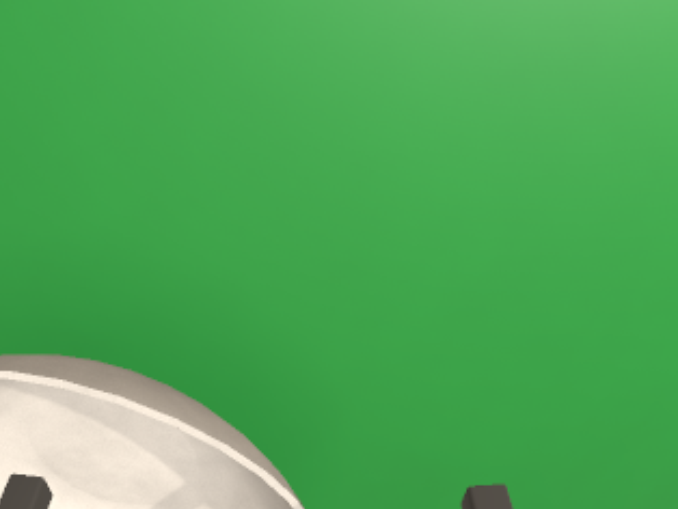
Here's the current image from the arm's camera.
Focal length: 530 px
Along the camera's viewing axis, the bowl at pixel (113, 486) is 20.7 cm out.
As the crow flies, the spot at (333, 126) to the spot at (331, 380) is 9.1 cm.
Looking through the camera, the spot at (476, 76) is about 13.3 cm away.
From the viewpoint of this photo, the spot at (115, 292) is 16.0 cm away.
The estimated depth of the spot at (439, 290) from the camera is 16.6 cm.
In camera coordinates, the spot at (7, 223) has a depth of 14.5 cm.
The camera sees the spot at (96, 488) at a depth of 20.8 cm.
